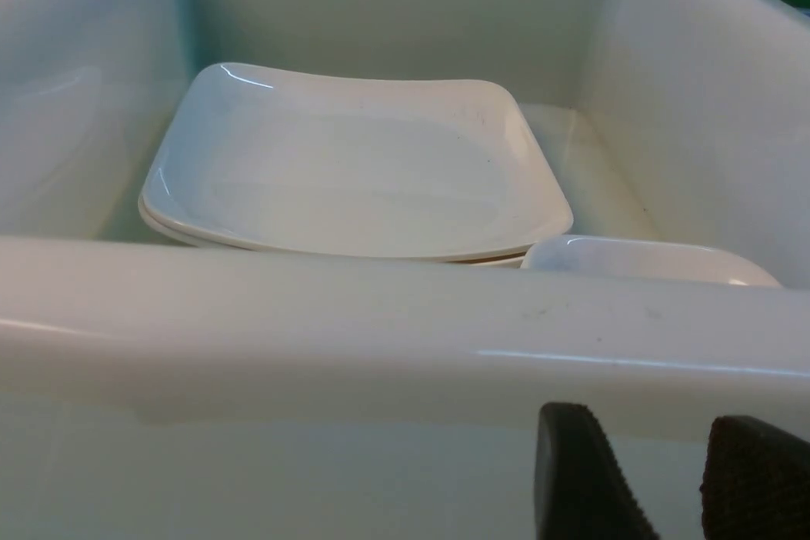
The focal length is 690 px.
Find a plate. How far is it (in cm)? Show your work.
Location: (311, 164)
Edges: (159, 150), (554, 178)
Apparent size = √((554 - 159)² + (178 - 150)²) = 396 px
Real size ≈ 22.5 cm
Depth = focal length · real size / apparent size = 690 · 22.5 / 396 = 39.2 cm
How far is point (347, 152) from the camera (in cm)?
43.6
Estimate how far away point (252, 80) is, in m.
0.480
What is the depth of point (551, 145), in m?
0.519
